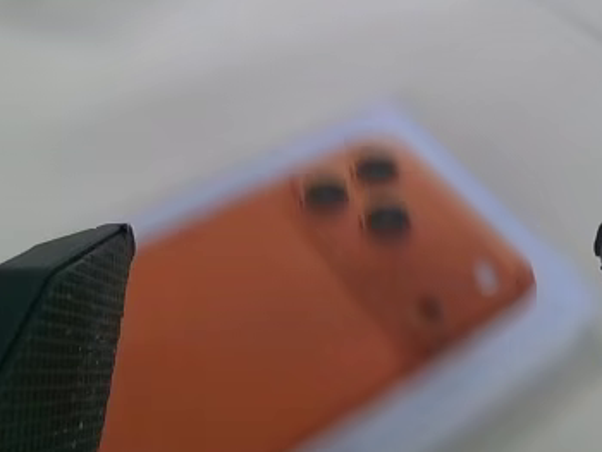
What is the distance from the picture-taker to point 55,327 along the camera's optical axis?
0.074 metres

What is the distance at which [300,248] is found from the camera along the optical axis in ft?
0.648

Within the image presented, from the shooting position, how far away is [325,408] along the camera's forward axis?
16.0 centimetres

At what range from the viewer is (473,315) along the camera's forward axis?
0.603 feet

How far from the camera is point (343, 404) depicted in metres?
0.162

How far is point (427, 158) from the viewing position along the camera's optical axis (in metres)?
0.246

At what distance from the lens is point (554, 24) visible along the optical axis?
30.4 cm

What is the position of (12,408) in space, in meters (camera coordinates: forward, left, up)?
(0.064, 0.027, -0.017)

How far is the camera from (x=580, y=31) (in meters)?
0.302

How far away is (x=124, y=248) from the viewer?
100 millimetres
